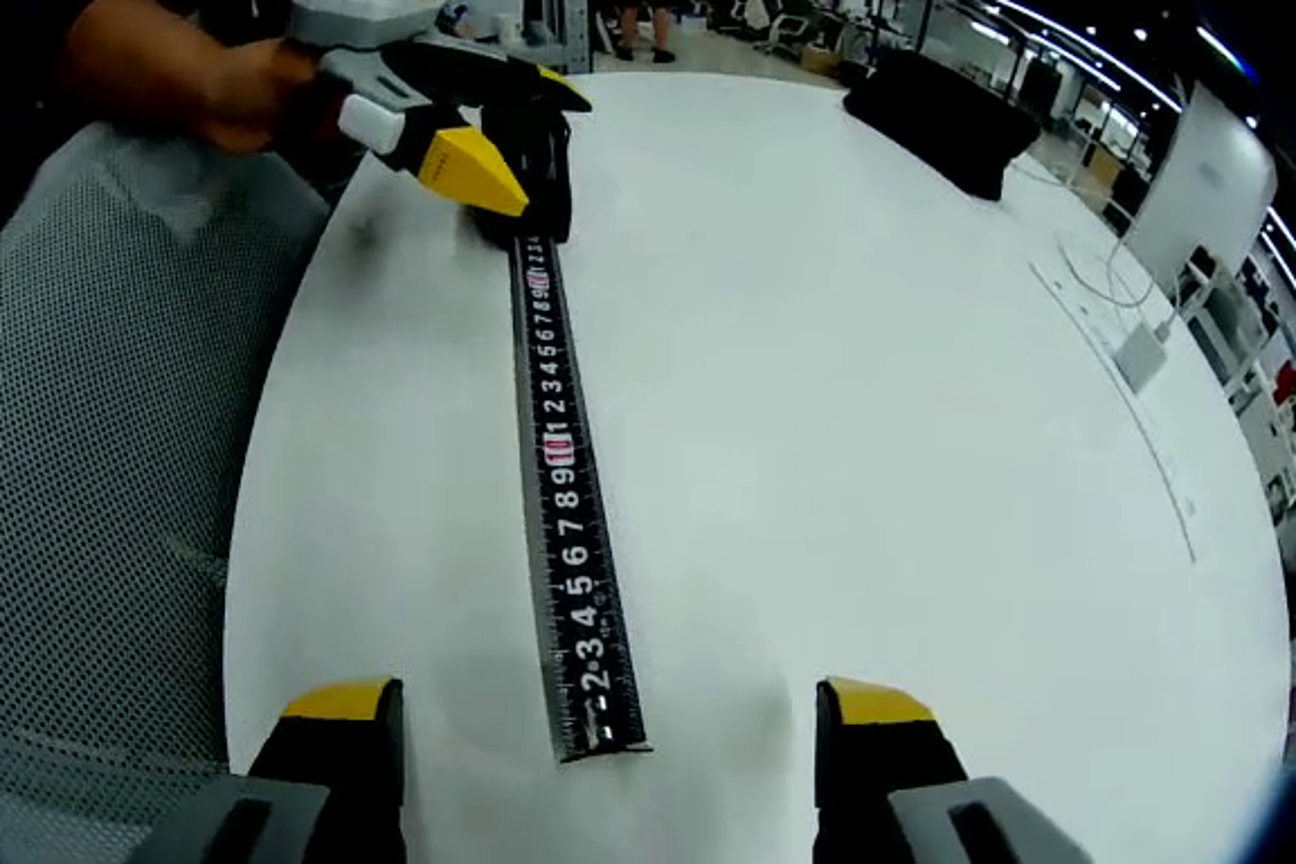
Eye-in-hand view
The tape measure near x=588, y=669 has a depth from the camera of 12.8 centimeters.
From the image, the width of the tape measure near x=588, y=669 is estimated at 2.4 centimeters.
